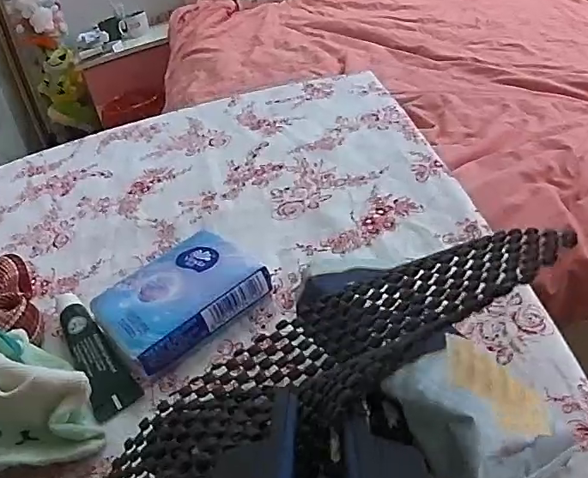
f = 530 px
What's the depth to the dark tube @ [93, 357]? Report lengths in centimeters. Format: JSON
{"estimate_cm": 22.6}
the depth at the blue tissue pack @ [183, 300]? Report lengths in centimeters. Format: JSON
{"estimate_cm": 22.9}
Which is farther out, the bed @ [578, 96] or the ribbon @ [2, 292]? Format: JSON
{"estimate": "bed"}
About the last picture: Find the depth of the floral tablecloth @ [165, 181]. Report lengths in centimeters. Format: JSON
{"estimate_cm": 36.2}
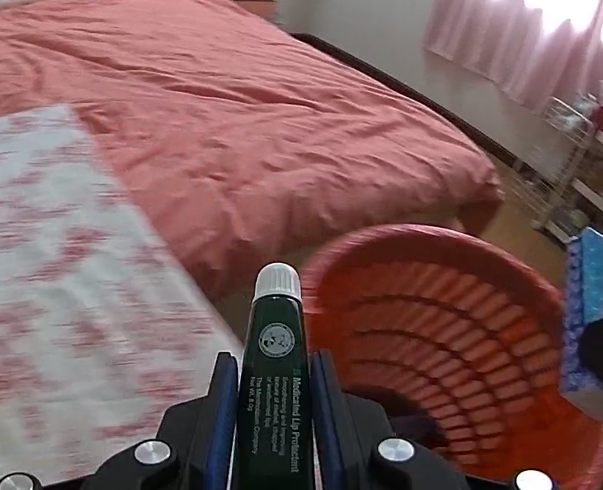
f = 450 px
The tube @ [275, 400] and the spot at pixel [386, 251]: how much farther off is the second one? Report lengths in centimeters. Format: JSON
{"estimate_cm": 28.2}
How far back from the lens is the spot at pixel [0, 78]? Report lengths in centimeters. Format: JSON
{"estimate_cm": 97.2}
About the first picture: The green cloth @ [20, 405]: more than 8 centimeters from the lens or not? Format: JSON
{"estimate": true}
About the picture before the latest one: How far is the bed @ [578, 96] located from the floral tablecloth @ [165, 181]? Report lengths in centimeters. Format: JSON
{"estimate_cm": 94.5}
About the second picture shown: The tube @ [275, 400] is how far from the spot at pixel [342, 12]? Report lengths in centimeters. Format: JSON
{"estimate_cm": 324.0}
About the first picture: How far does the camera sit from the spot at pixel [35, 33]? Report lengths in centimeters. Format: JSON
{"estimate_cm": 200.4}
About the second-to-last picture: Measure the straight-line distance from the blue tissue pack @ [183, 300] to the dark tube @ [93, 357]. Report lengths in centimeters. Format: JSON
{"estimate_cm": 5.1}
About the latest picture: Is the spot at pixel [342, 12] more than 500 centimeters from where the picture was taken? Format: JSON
{"estimate": false}
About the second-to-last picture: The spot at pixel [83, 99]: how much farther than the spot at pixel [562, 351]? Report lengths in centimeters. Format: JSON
{"estimate_cm": 201.5}
